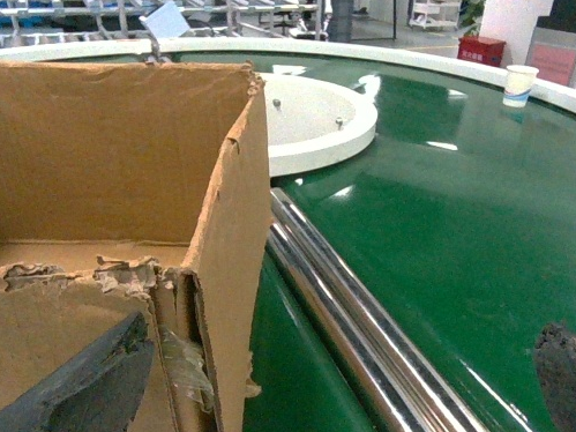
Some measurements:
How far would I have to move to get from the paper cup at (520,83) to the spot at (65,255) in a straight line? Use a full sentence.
The actual distance between the paper cup at (520,83) and the spot at (65,255) is close to 104.7 cm.
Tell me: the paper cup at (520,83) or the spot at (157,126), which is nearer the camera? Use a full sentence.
Weighing the paper cup at (520,83) against the spot at (157,126) for camera distance, the nearer is the spot at (157,126).
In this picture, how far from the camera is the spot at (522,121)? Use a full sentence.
The distance from the camera to the spot at (522,121) comes out to 101.5 cm.
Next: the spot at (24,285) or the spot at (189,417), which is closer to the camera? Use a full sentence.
For the spot at (24,285) versus the spot at (189,417), closer to the camera is the spot at (24,285).
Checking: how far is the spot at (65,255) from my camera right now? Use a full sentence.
From where the picture was taken, the spot at (65,255) is about 49.2 cm away.
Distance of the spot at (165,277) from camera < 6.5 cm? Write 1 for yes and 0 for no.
0
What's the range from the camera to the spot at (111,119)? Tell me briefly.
The spot at (111,119) sits 44.6 cm from the camera.
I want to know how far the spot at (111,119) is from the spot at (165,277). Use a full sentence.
The distance from the spot at (111,119) to the spot at (165,277) is 34.3 cm.
